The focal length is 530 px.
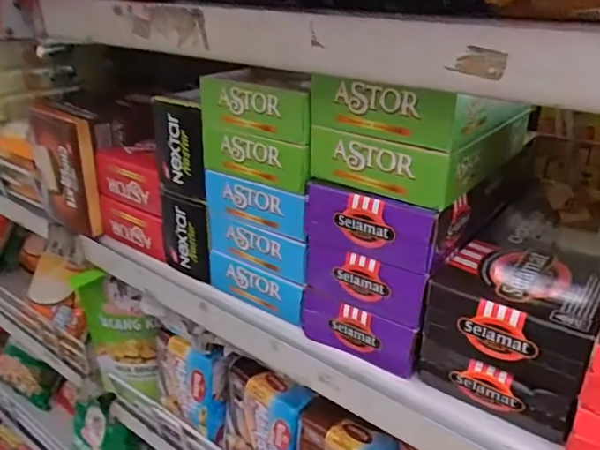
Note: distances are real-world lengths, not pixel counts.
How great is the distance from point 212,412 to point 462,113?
1.152 ft

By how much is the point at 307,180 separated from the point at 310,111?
41 mm

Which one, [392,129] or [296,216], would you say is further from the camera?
[296,216]

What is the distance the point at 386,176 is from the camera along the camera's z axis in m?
0.287

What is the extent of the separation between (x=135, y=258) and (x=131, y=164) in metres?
0.078

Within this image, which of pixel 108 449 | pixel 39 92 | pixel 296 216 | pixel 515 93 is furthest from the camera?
pixel 108 449

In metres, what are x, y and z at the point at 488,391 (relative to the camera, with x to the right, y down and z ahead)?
(0.101, 0.089, 0.282)

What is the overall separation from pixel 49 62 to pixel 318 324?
1.352 feet

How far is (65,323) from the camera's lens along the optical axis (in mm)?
632

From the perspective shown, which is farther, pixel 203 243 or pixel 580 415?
pixel 203 243

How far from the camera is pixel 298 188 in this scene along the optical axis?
0.322m

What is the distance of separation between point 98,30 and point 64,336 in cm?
39.2

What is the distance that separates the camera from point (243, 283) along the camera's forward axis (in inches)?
14.93

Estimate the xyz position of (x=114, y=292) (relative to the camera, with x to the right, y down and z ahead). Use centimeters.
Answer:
(-18.4, 6.7, 52.2)

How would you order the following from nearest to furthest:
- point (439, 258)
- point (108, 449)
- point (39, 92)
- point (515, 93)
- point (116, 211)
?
point (515, 93)
point (439, 258)
point (116, 211)
point (39, 92)
point (108, 449)

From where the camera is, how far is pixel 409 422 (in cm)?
31.5

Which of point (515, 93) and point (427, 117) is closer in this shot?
point (515, 93)

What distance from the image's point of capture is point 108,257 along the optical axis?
1.527ft

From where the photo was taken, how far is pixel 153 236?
0.433 metres

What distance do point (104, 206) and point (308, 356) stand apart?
236 millimetres

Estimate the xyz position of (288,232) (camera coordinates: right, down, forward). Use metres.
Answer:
(-0.007, 0.005, 0.340)

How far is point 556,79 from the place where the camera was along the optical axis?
0.662 feet

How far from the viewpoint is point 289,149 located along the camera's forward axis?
0.318 metres
